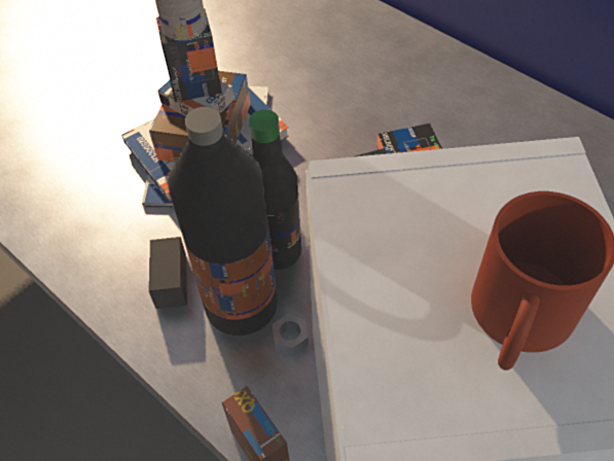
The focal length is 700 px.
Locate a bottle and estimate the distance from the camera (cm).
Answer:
(224, 225), 64.1 cm

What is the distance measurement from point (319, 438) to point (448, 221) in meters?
0.32

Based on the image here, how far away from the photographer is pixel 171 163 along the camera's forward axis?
3.078ft

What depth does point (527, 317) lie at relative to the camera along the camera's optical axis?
41.2 cm

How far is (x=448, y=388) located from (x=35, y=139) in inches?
30.14

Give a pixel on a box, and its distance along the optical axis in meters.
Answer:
(191, 65), 0.847 meters

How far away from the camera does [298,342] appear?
78.9 centimetres

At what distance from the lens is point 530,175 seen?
0.57 m

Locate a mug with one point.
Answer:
(546, 254)

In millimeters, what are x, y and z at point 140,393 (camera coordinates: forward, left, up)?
(1586, 377, -369)

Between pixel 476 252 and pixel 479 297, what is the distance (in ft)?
0.19

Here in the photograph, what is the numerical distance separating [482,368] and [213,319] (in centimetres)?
40.3

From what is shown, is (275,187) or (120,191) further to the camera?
(120,191)

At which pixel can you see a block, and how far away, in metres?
[168, 273], 0.820 metres

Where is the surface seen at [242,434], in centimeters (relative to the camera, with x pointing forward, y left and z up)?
(66.7, 6.2, -19.4)

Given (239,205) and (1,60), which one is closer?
(239,205)

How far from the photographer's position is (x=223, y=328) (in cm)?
81.1

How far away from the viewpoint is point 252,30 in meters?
1.14

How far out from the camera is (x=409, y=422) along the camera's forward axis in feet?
1.49

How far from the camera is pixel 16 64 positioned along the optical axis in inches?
43.46
